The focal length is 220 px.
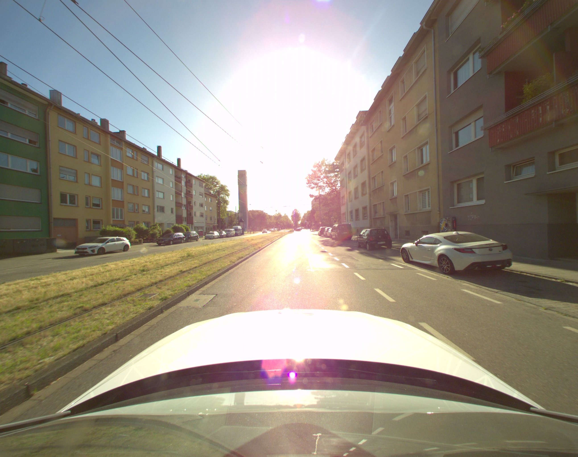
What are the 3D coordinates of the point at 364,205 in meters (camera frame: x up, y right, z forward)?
(2.76, 9.34, 28.26)

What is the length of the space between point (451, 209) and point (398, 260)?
513 centimetres

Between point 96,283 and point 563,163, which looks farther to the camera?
point 563,163

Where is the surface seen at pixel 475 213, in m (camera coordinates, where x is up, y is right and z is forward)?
(0.67, 9.06, 10.77)

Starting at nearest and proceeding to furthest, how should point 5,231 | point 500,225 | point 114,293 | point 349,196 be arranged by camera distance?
point 114,293 < point 500,225 < point 5,231 < point 349,196

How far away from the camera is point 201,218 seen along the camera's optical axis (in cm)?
5919

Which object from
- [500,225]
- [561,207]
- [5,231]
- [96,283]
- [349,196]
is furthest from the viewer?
[349,196]

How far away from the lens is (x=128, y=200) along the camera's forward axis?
33.7 meters

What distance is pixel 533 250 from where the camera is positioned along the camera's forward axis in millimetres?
8097

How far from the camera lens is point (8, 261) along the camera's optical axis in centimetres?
1517

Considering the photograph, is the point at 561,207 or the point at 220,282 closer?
the point at 220,282

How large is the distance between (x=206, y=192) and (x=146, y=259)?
60665 mm

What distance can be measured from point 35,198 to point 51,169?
3453 mm

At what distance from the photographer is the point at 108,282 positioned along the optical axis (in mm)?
6063

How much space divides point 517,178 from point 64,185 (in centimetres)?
3838

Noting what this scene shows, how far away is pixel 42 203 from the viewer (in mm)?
22111

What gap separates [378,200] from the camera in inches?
931

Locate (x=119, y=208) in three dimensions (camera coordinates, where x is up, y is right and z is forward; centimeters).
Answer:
(275, -2537, 3160)

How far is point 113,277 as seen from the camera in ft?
22.6

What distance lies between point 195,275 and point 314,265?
15.1ft

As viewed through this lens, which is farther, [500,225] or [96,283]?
[500,225]

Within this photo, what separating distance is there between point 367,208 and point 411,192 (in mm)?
10344

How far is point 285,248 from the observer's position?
17220mm
